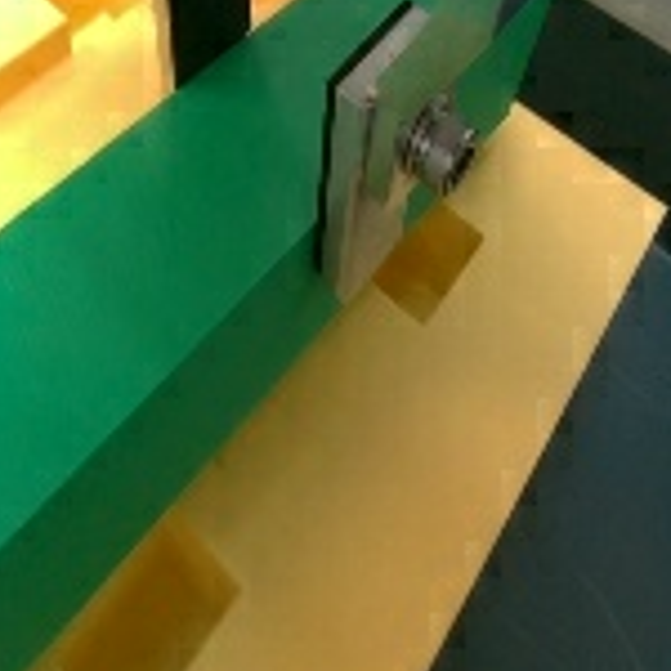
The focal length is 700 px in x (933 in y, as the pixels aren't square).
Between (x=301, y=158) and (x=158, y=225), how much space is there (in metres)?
0.029

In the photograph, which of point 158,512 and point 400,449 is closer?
point 158,512

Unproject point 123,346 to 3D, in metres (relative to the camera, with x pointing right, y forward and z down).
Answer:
(-0.033, 0.106, 0.001)

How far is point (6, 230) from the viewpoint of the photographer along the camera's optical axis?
113mm

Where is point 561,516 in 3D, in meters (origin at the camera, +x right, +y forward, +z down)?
(0.068, 0.226, 0.042)

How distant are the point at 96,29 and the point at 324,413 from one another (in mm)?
158

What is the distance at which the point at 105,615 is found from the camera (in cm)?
15.3

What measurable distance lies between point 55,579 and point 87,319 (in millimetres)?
31

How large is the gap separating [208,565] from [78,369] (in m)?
0.057

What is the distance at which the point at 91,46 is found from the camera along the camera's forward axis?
22.4cm

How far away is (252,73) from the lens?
0.142 m

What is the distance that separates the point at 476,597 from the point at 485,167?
0.094 m

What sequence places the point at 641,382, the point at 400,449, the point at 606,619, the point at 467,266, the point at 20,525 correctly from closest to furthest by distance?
the point at 20,525, the point at 400,449, the point at 467,266, the point at 606,619, the point at 641,382

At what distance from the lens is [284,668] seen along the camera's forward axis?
0.135 m

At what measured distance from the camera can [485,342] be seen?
0.182 m

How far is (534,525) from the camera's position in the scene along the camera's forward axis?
0.223m

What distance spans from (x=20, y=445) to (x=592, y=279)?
0.507 ft

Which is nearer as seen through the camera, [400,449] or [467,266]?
[400,449]

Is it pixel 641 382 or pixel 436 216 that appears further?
pixel 641 382

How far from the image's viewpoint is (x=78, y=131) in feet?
0.673

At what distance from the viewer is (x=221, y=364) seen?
11.9cm

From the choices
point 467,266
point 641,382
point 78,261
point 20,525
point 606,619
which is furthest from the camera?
point 641,382

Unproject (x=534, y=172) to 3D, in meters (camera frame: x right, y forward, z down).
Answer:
(0.058, 0.216, -0.036)
